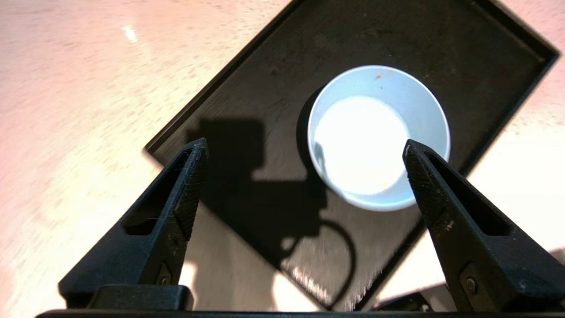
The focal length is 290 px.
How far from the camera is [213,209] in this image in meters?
0.266

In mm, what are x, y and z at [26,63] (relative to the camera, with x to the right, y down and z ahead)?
(-240, -96, 270)

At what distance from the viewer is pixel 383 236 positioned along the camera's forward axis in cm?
27.7

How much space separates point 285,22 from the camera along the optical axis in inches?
11.66

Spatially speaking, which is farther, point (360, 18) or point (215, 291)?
point (360, 18)

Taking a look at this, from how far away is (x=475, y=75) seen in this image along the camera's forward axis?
314 mm

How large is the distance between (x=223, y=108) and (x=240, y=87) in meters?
0.028

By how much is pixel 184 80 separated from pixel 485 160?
325 mm

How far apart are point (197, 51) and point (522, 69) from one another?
1.174 ft

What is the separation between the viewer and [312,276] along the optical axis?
267 mm

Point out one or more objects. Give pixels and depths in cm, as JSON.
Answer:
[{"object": "tray", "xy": [273, 57], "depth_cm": 28.9}]

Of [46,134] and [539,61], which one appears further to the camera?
[539,61]

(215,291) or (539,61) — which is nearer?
(215,291)

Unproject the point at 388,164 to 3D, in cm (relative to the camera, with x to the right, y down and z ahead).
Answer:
(10.4, 0.0, 27.9)

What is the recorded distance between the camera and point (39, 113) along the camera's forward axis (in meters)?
0.265

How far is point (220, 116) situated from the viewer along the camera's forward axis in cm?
27.7

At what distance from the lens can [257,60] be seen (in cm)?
28.7

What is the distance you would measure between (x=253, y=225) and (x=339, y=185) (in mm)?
89
